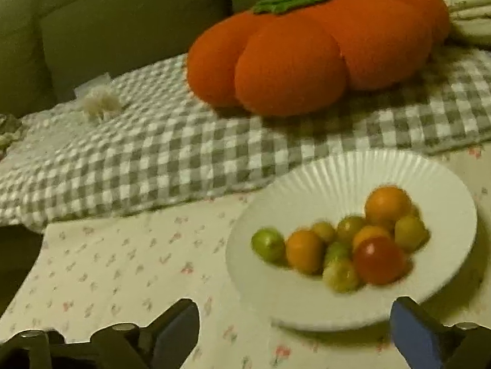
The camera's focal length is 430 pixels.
**Question:** Moving the white ribbed plate at pixel (331, 189) away from the photo's centre by pushing: which side is the pusher on, left or right?
A) left B) right
**Answer:** A

**Question:** Does dragging the white ribbed plate at pixel (331, 189) leftward take it away from the middle of the image?
A) yes B) no
**Answer:** B

